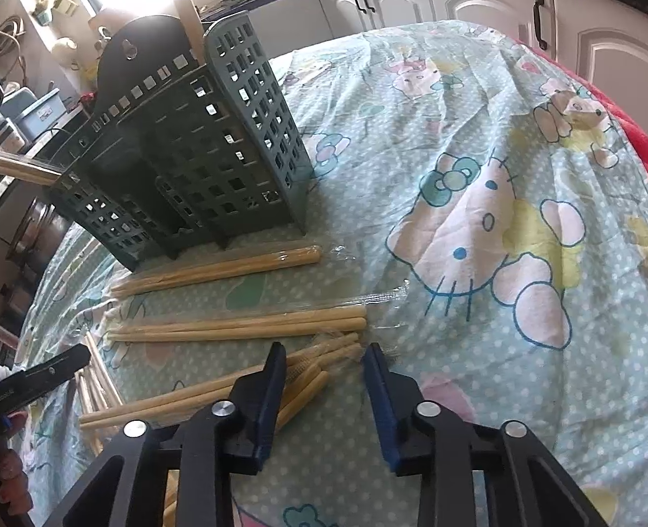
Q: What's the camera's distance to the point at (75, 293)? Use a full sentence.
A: The point at (75, 293) appears at a camera distance of 0.245 m.
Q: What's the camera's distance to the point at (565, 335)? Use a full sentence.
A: The point at (565, 335) appears at a camera distance of 0.092 m.
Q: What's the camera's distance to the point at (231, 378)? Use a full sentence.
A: The point at (231, 378) appears at a camera distance of 0.130 m.
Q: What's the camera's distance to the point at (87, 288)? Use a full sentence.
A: The point at (87, 288) appears at a camera distance of 0.239 m.
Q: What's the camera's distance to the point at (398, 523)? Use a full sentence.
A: The point at (398, 523) appears at a camera distance of 0.076 m.
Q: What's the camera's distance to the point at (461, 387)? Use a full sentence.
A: The point at (461, 387) appears at a camera distance of 0.099 m.
